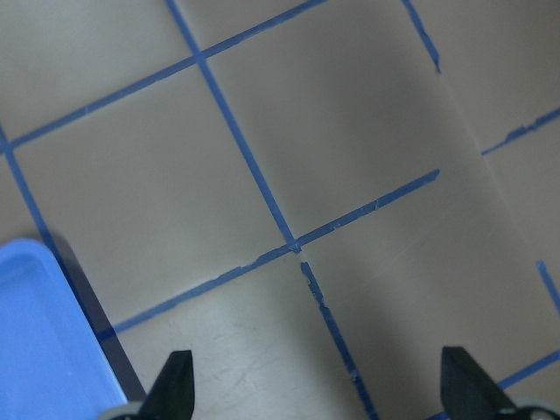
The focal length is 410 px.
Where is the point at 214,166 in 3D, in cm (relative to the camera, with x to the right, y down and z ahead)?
(-7.6, -5.0, 45.6)

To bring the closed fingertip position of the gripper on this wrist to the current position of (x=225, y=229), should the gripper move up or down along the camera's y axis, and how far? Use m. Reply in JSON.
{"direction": "up", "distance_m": 0.037}

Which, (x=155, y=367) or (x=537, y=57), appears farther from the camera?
(x=537, y=57)

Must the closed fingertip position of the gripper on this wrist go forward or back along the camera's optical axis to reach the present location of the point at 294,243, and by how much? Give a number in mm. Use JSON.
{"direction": "forward", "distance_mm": 293}

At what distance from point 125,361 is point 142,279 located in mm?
90

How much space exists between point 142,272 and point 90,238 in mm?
69

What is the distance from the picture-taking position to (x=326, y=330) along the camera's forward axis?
1.472 feet

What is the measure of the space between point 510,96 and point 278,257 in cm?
32.5

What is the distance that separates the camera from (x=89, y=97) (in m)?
0.46

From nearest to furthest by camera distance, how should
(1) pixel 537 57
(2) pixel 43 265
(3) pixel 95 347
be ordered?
(3) pixel 95 347 < (2) pixel 43 265 < (1) pixel 537 57

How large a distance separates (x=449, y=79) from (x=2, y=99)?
20.01 inches

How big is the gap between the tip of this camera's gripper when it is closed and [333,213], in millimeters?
304

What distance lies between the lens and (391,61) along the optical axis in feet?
1.53

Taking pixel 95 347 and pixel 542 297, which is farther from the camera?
pixel 542 297

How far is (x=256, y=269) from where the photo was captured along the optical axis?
45.1 cm

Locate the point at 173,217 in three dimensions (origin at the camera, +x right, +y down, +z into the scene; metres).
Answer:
(-0.121, 0.006, 0.452)

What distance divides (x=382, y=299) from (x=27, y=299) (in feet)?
1.28

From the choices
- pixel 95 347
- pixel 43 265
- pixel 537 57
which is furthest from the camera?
pixel 537 57

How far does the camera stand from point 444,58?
0.47 m

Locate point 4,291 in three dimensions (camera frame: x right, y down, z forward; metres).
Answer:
(-0.303, 0.088, 0.441)

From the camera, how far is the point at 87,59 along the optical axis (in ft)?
1.51

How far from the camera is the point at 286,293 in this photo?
45.0 cm

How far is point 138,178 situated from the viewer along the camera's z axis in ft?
1.49

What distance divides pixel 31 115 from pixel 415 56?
1.444ft

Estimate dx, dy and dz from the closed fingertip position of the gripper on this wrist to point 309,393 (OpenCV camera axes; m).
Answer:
(0.017, 0.142, 0.284)

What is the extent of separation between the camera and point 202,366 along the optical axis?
0.44 metres

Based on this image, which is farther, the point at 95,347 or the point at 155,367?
the point at 155,367
